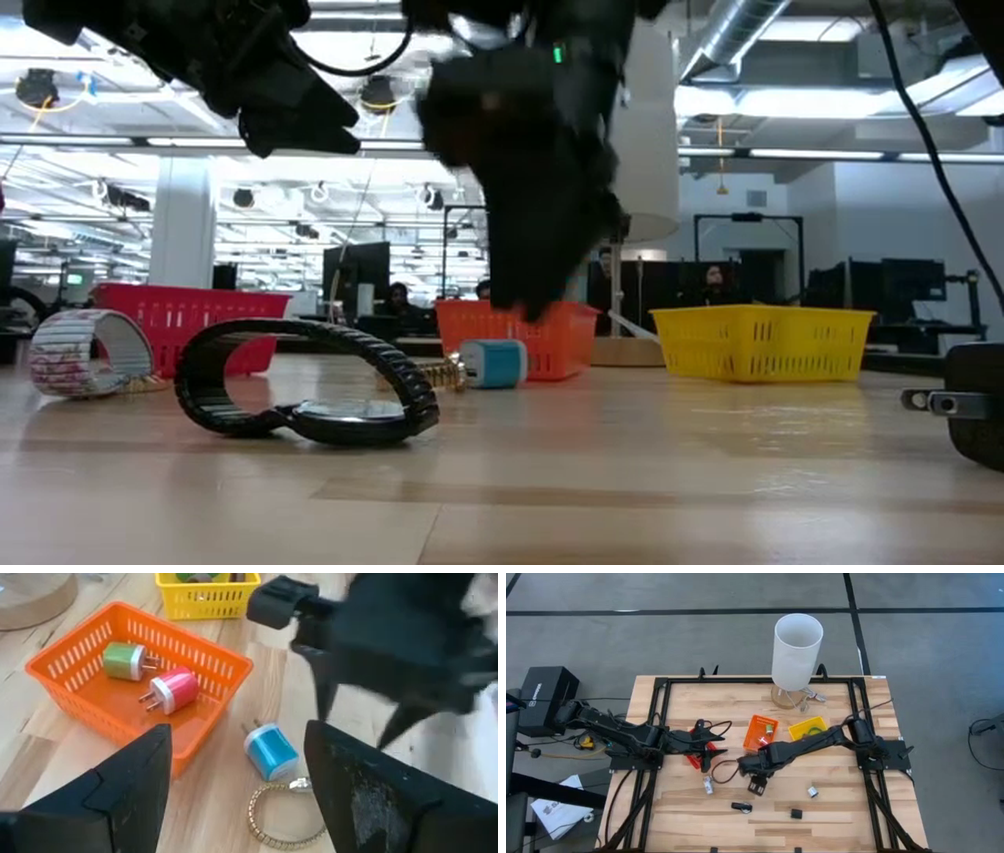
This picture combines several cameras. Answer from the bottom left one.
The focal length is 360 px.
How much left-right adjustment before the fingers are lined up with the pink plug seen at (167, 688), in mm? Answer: Best guess: 48mm left.
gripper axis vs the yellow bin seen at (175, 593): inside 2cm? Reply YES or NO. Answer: NO
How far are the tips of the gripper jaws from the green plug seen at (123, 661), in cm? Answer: 24.3cm away.
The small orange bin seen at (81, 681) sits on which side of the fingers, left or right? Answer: Left, judging by the image.
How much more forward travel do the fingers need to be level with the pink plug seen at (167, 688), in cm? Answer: 18.9cm more.
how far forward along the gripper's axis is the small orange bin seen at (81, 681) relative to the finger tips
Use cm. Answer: That'd be 21.6cm.
